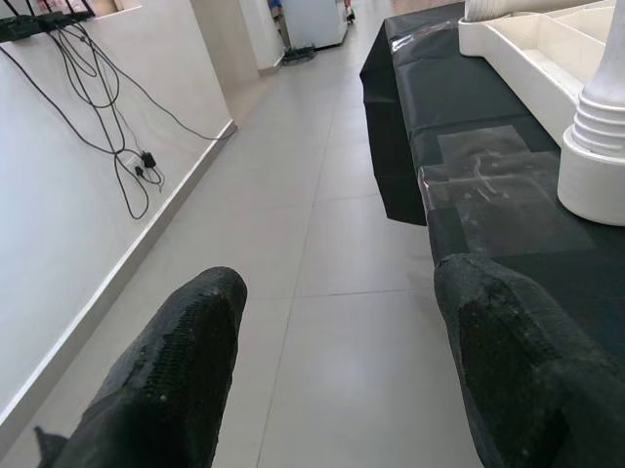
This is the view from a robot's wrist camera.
In this image, the depth of the spot at (x=37, y=25) is roughly 1.137 m.
In this photo, of the spot at (x=78, y=324) and the spot at (x=555, y=55), the more distant one is the spot at (x=78, y=324).
The distance of the spot at (x=37, y=25) from the spot at (x=429, y=25) is about 1.135 m.
Of the spot at (x=487, y=401) and the spot at (x=429, y=25), the camera is farther from the spot at (x=429, y=25).
Along the camera's viewing axis, the spot at (x=584, y=38) is 0.341 m out.
In camera coordinates, the spot at (x=502, y=252) has a depth of 0.221 m.
The estimated distance from the spot at (x=502, y=252) to the spot at (x=555, y=55) is 0.279 m.
